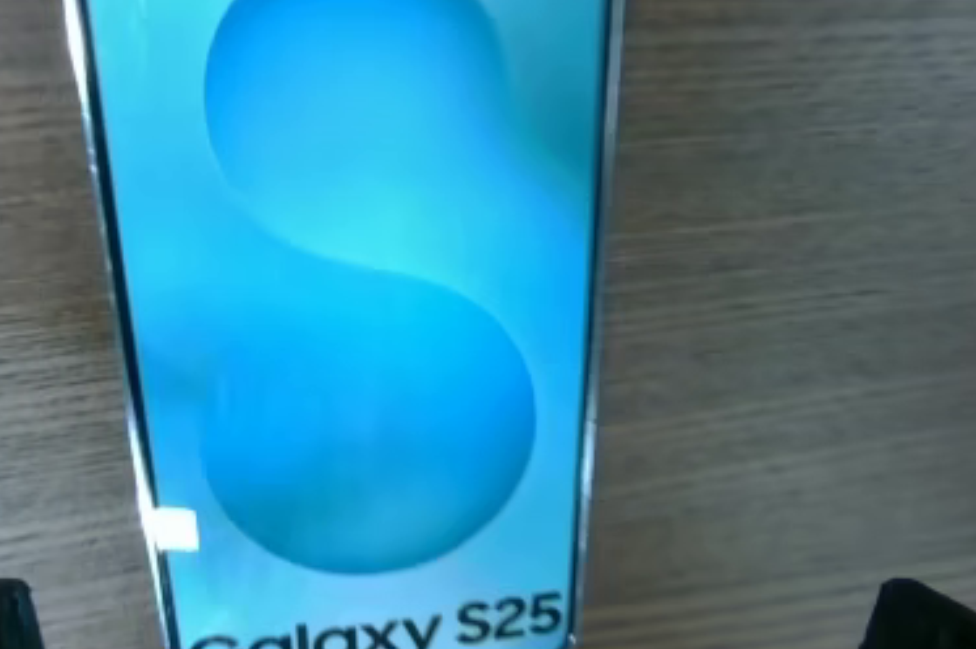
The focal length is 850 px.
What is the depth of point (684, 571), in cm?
16.4
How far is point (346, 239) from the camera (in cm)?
11.3
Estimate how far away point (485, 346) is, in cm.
12.4
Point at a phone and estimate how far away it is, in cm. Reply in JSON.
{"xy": [344, 6], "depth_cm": 10.3}
